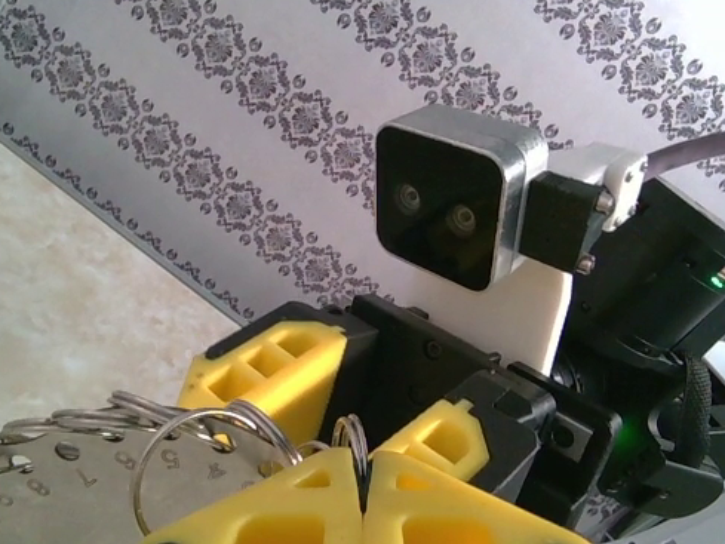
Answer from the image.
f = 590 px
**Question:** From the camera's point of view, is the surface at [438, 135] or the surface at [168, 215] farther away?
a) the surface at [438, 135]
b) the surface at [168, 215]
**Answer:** b

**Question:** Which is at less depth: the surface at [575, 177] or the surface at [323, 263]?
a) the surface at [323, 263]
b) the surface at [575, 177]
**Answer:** b

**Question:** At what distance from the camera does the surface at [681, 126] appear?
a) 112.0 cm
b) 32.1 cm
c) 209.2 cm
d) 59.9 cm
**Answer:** d

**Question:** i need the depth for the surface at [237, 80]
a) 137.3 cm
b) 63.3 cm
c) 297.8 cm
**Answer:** b

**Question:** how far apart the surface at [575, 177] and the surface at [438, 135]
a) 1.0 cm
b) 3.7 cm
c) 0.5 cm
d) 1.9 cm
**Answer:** b

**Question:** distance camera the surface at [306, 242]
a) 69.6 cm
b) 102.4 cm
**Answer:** a

